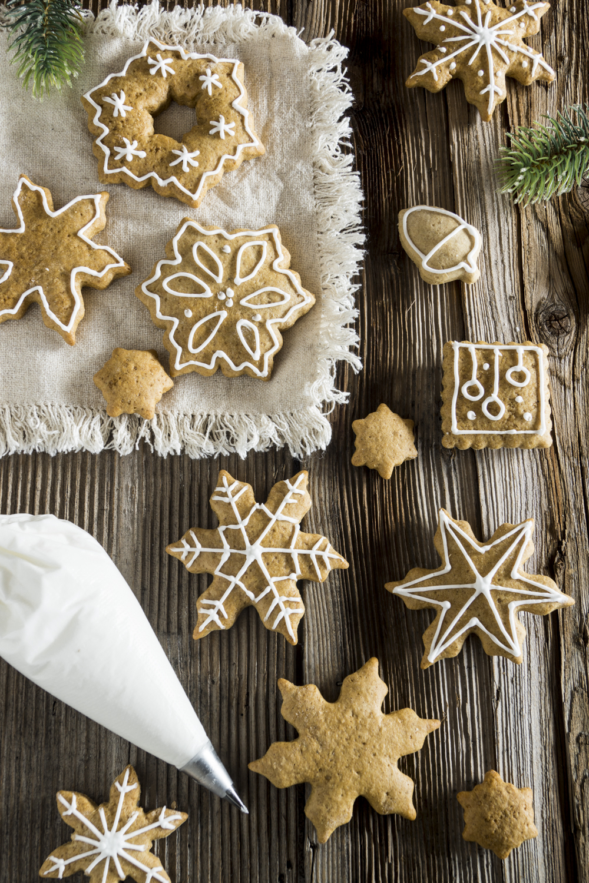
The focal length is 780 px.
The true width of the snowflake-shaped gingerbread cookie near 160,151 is 0.070 m.
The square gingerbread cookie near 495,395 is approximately 0.052 m in width.
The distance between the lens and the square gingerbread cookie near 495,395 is 0.330 m.
